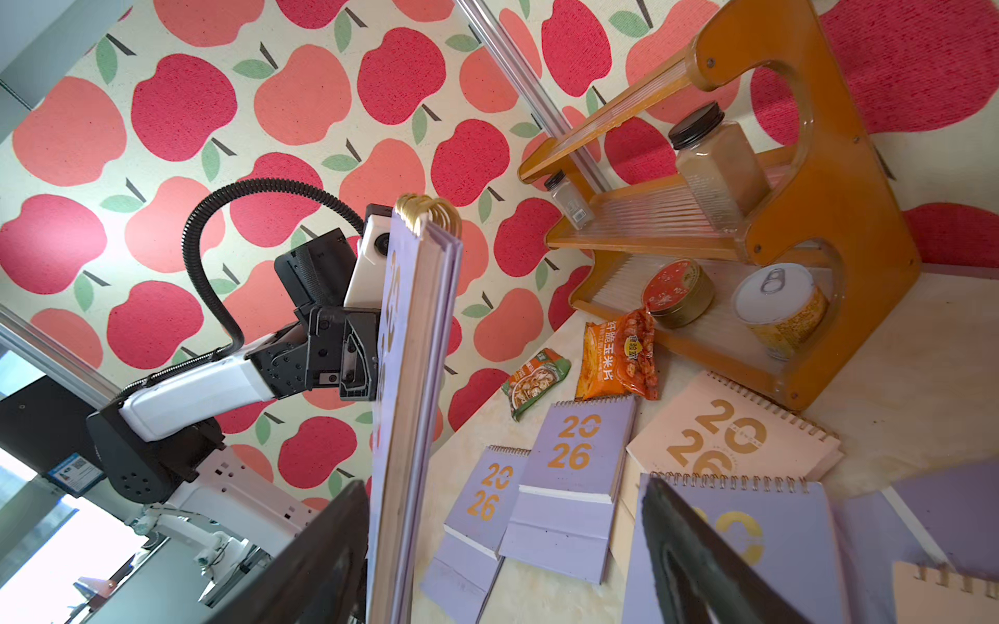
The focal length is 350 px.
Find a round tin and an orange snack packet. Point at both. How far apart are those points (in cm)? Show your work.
Round tin: at (678, 295), depth ≈ 51.3 cm
Orange snack packet: at (598, 380), depth ≈ 51.9 cm
Gap across the image ≈ 16.4 cm
Depth gap = 51.9 - 51.3 = 0.6 cm
Distance = √(gap across the image² + depth gap²) = √(16.4² + 0.6²) = 16.4 cm
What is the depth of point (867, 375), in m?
0.314
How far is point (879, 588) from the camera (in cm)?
23.1
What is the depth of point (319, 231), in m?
0.732
